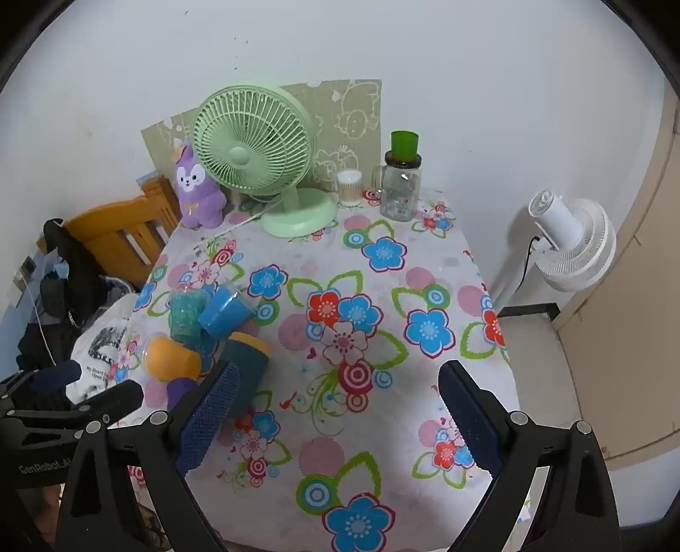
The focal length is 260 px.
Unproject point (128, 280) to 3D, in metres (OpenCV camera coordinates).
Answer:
(-0.865, -0.043, 0.824)

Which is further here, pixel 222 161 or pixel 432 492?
pixel 222 161

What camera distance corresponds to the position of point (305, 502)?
0.242m

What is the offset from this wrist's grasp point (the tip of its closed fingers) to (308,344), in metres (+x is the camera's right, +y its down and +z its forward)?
(-0.045, 0.043, 0.253)

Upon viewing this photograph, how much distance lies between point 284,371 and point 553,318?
1.460m

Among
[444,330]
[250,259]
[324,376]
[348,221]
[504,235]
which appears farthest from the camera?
[504,235]

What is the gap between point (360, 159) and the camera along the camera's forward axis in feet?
1.862

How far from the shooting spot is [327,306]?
0.420 m

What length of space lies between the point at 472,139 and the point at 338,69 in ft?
1.166

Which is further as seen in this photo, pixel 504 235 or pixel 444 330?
pixel 504 235

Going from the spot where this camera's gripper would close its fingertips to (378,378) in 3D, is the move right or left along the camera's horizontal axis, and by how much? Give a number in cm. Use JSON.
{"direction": "right", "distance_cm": 5.4}

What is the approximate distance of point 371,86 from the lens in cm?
42.3

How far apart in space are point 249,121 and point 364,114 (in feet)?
0.974

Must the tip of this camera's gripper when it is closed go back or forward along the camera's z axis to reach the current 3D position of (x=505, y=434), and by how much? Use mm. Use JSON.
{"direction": "back", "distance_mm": 69}

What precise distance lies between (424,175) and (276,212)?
37.8 cm

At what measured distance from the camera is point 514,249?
778 millimetres

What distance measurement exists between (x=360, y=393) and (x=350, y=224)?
34.9 cm

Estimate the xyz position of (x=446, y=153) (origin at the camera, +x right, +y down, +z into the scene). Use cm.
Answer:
(26.6, -33.6, 54.1)

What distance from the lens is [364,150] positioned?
0.549 m

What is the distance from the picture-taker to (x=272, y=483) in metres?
0.258

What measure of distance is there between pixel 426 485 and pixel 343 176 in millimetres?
586

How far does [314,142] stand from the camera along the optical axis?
36.0 cm

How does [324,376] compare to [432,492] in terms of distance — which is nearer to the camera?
[432,492]

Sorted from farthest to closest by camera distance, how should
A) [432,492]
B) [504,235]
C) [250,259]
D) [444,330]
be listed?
[504,235] → [250,259] → [444,330] → [432,492]

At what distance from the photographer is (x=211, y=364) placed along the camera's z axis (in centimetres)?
37.0

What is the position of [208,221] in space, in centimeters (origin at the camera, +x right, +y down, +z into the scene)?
(-31.8, -16.8, 57.0)

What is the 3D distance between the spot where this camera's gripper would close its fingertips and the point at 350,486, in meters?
0.238
